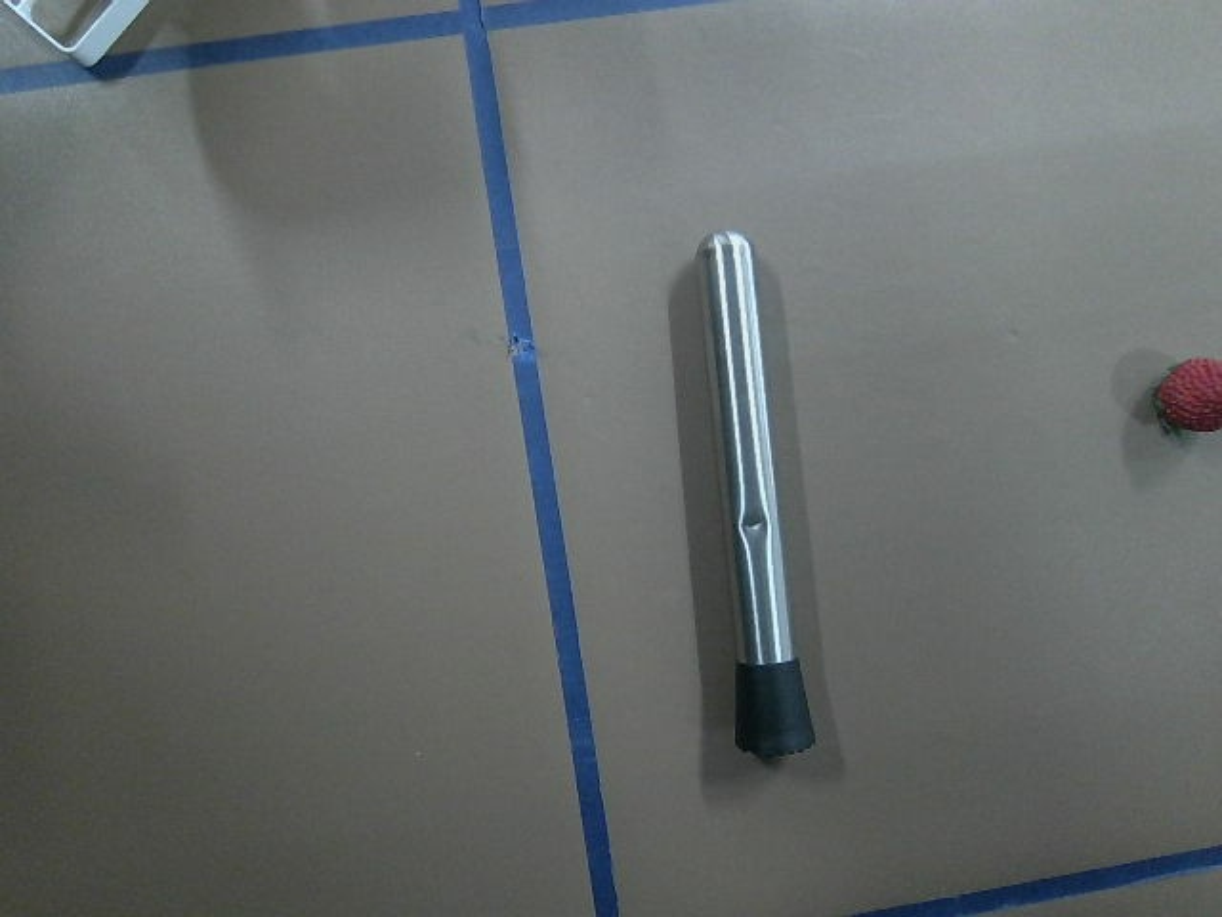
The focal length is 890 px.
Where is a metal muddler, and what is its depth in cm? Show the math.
Pixel: (774, 726)
Edge pixels: (710, 235), (777, 755)
Apparent span = √((777 - 710)² + (755 - 235)²) = 524 px
Physical span ≈ 20.6 cm
Distance from the camera = focal length × physical span / apparent span = 890 × 20.6 / 524 = 35.0 cm
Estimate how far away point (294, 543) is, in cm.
36.0
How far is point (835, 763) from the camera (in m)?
0.38
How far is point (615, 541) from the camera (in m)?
0.37
